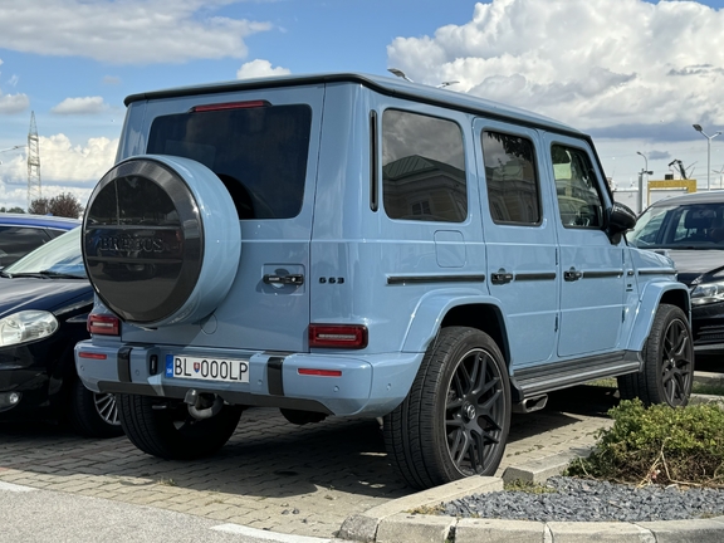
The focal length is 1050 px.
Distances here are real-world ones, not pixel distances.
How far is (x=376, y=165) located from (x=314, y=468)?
2160 millimetres

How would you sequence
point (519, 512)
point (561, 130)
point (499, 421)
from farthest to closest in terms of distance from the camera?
point (561, 130)
point (499, 421)
point (519, 512)

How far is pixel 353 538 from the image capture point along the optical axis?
4.89 m

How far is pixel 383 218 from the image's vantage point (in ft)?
17.7

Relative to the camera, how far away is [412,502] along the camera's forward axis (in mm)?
5112

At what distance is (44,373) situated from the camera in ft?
23.7

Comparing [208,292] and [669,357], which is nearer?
[208,292]

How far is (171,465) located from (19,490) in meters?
1.01

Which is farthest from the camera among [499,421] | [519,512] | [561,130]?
[561,130]

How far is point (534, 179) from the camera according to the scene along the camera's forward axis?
6863mm

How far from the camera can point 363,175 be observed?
5.33m

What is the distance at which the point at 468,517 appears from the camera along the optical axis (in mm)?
4950

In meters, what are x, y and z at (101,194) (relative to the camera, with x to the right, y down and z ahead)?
(-1.42, -0.42, 5.73)

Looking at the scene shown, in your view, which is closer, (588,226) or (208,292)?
(208,292)

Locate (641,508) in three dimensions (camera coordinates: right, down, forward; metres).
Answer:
(1.36, 1.15, 5.09)

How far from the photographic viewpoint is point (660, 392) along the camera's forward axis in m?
7.81

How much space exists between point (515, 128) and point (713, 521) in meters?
2.90

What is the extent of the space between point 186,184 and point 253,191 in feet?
1.33

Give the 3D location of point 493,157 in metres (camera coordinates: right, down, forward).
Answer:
(0.80, -0.70, 6.44)

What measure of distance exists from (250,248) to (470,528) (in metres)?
1.87

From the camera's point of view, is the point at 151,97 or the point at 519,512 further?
the point at 151,97

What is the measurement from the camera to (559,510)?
501cm

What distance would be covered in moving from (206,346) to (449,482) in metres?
1.48
